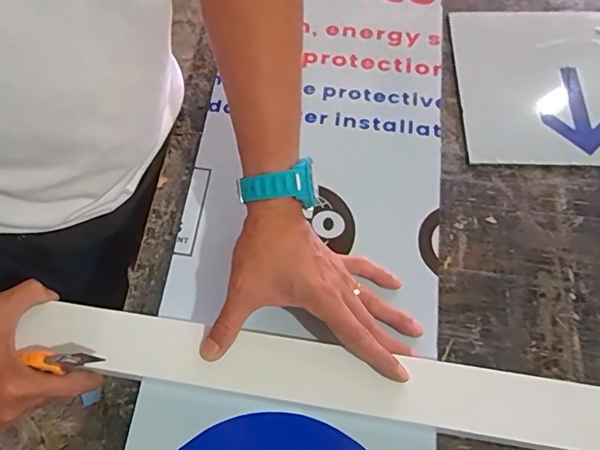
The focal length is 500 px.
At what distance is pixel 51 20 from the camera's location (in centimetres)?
24.4

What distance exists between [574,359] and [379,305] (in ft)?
0.550

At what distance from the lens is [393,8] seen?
64.4 centimetres

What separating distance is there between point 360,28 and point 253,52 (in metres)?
0.286

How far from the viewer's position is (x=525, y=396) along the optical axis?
0.398 metres

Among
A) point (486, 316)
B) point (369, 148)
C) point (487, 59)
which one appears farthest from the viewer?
point (487, 59)

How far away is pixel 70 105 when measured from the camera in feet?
0.968

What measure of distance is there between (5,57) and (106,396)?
27.8 cm

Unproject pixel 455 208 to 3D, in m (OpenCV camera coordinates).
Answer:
(0.146, -0.013, 0.514)

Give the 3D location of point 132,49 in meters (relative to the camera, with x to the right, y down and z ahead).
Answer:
(-0.108, -0.110, 0.317)

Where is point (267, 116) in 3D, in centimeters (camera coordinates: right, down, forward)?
(-2.7, -8.0, 38.7)

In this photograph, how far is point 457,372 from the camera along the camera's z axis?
0.404m

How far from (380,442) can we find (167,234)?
0.873 ft

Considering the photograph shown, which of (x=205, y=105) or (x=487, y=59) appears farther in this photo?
(x=487, y=59)

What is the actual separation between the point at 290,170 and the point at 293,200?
0.024 metres

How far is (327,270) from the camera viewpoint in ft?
1.323

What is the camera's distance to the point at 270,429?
1.289 feet

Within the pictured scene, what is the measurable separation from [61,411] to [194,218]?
0.931m

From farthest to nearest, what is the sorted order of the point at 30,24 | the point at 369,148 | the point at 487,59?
1. the point at 487,59
2. the point at 369,148
3. the point at 30,24

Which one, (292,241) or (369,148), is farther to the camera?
(369,148)

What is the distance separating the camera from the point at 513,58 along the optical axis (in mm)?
615

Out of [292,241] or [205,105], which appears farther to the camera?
[205,105]

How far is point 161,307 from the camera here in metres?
0.432
